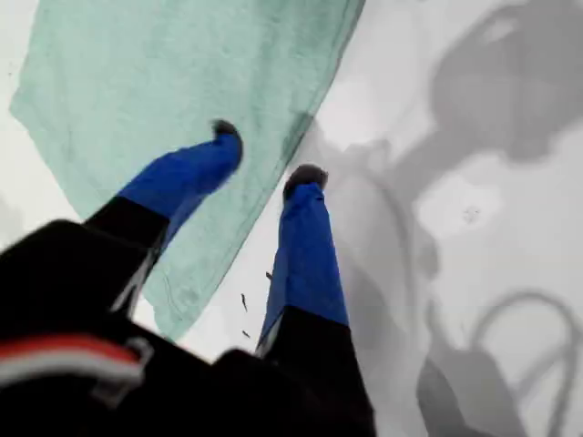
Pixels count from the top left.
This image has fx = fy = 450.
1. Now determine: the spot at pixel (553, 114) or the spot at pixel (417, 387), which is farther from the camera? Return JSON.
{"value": "spot at pixel (417, 387)"}
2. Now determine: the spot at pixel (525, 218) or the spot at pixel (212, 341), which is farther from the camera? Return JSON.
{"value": "spot at pixel (212, 341)"}
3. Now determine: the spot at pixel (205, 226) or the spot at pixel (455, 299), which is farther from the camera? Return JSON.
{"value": "spot at pixel (205, 226)"}
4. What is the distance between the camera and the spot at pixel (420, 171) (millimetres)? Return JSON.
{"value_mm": 199}
